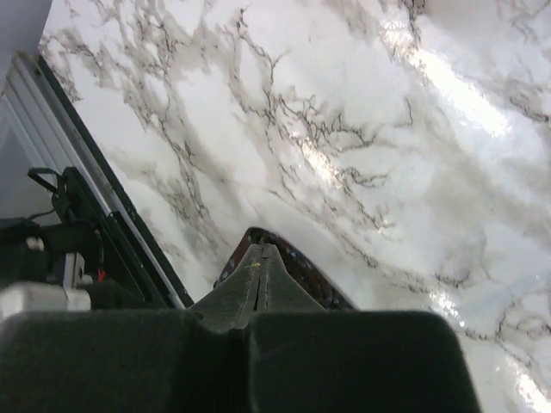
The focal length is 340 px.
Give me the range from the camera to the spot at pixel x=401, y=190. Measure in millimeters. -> 214
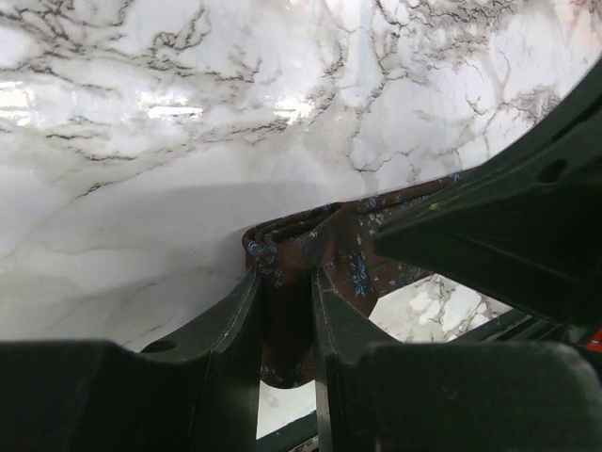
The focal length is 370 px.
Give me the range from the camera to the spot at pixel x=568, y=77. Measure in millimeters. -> 377
